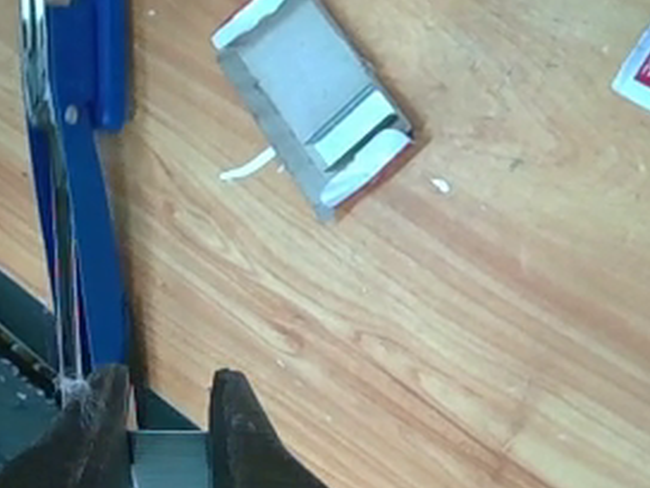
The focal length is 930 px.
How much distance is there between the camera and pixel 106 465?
0.101 meters

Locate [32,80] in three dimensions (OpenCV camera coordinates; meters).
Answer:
(-0.115, -0.064, 0.357)

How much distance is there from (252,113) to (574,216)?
0.390 feet

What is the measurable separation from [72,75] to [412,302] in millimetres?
155

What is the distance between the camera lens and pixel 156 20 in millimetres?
362

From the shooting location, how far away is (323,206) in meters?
0.334

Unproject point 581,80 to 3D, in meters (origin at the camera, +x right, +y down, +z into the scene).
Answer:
(0.078, -0.050, 0.297)

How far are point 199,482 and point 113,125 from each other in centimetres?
24.6

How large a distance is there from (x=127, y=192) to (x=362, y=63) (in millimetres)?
117

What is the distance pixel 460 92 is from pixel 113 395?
8.41 inches

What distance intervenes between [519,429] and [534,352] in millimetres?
27

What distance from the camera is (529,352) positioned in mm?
316

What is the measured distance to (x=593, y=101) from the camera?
0.973ft

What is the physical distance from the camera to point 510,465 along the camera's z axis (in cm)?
32.3

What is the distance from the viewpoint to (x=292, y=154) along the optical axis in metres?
0.340

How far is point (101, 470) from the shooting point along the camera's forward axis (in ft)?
0.323

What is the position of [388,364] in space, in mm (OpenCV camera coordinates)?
(22, 44, 339)

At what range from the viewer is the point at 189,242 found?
1.211 feet
